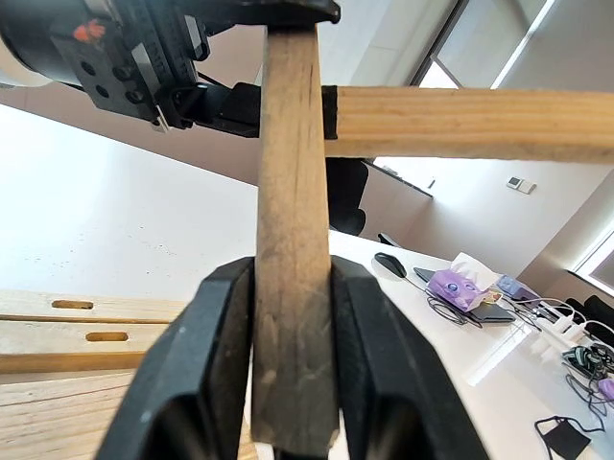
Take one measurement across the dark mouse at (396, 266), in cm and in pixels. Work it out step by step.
Actual span ≈ 9.4 cm
Edges: (378, 253), (406, 274)
Span in pixels = √((406 - 378)² + (274 - 253)²) = 35 px
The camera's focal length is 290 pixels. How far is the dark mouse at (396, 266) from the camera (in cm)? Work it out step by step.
Depth = focal length · actual span / span in pixels = 290 · 9.4 / 35 = 77.9 cm
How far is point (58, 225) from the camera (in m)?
0.36
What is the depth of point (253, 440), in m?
0.07
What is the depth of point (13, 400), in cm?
17.1
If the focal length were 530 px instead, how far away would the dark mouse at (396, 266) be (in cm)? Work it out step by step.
Depth = focal length · actual span / span in pixels = 530 · 9.4 / 35 = 142.3 cm
